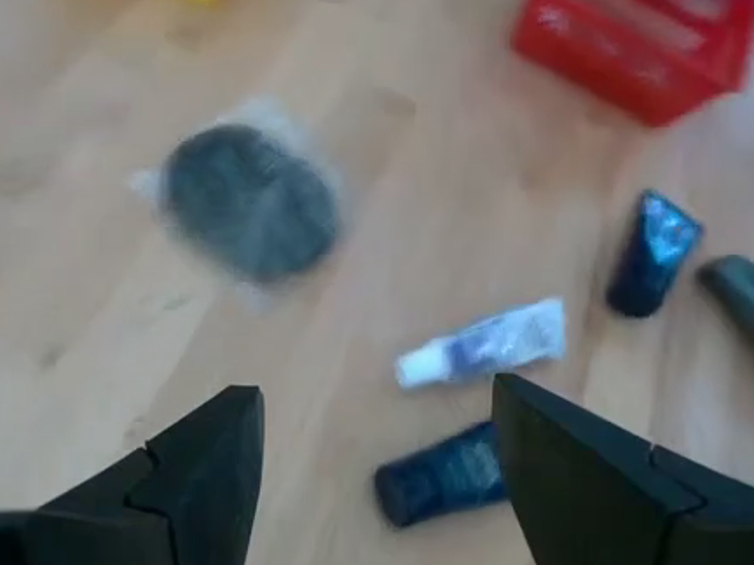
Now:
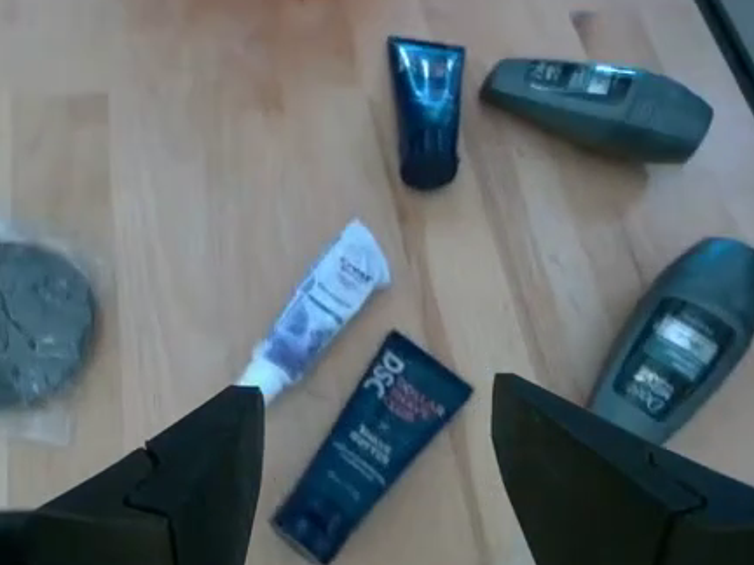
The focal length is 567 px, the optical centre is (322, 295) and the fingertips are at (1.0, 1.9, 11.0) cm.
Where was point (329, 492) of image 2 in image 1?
[439, 473]
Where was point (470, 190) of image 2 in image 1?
[652, 337]
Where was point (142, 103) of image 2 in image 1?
[437, 125]
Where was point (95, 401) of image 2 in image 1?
[293, 301]
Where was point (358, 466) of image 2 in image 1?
[470, 470]
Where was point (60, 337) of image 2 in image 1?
[297, 242]
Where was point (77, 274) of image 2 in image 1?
[333, 208]
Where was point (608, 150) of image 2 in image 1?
out of view
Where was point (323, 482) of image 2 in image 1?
[439, 464]
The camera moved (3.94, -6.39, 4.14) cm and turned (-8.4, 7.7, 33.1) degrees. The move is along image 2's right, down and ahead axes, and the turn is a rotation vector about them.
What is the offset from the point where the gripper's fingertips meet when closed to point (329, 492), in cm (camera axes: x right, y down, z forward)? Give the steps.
Match in image 1: (439, 473)
Lens distortion: small
Without the rotation = (439, 473) rotated by (8.4, -7.7, -33.1) degrees = (414, 320)
Disparity in y = 320 − 492 = -172 px
Pixels from centre = 320 − 295 = 25 px
Depth = (focal length × move down − pixels from centre × move ahead) / disparity = (567 × (-6.39) − 25 × 4.14) / (-172) = (-3623.13 − 103.5) / (-172) = -3726.63 / (-172) = 21.7 cm
Right of the camera = (x − centre x) × depth / focal length = (329 − 322) × 21.7 / 567 = 0.3 cm
Down from the camera = (y − centre y) × depth / focal length = (492 − 295) × 21.7 / 567 = 7.5 cm
From the fingertips = (right, down, depth) − fingertips = (0.3, 7.5, 21.7) − (1.0, 1.9, 11.0) = (-0.7, 5.6, 10.7) cm
Would the fingertips close on that exact spot? no
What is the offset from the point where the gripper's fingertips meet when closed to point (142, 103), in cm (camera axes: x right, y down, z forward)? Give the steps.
Match in image 1: (437, 125)
Lens distortion: small
Without the rotation = (437, 125) rotated by (8.4, -7.7, -33.1) degrees = (227, 19)
Disparity in x = 227 − 142 = 85 px
Pixels from centre = 227 − 322 = -95 px
Depth = (focal length × move right − pixels from centre × move ahead) / disparity = (567 × 3.94 − (-95) × 4.14) / 85 = (2233.98 − (-393.3)) / 85 = 2627.28 / 85 = 30.9 cm
Right of the camera = (x − centre x) × depth / focal length = (142 − 322) × 30.9 / 567 = -9.8 cm
Down from the camera = (y − centre y) × depth / focal length = (103 − 295) × 30.9 / 567 = -10.5 cm
From the fingertips = (right, down, depth) − fingertips = (-9.8, -10.5, 30.9) − (1.0, 1.9, 11.0) = (-10.8, -12.4, 19.9) cm
Would the fingertips close on that exact spot? no
